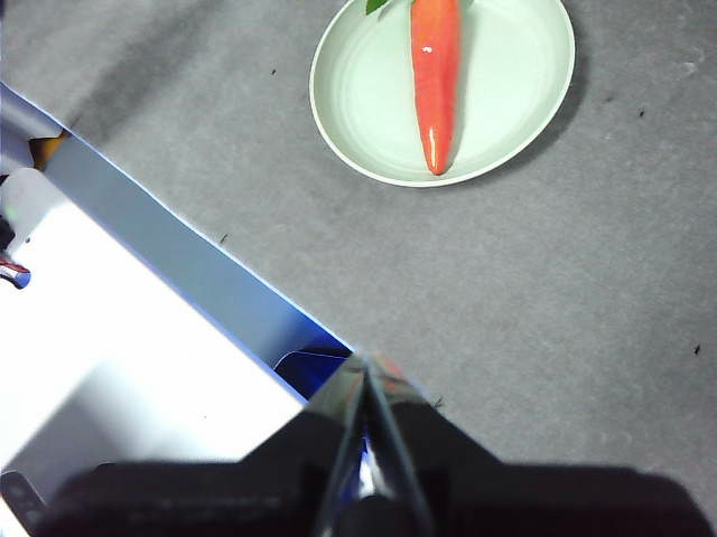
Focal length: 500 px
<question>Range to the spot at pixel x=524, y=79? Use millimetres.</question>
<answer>382</answer>
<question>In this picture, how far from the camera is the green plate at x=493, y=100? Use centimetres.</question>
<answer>38.6</answer>
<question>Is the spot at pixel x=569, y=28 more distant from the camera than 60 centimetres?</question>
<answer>nope</answer>
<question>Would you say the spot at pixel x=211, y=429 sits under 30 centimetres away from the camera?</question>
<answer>nope</answer>
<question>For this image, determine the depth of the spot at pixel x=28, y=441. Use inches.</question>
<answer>16.3</answer>
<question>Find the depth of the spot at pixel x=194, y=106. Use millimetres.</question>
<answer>469</answer>
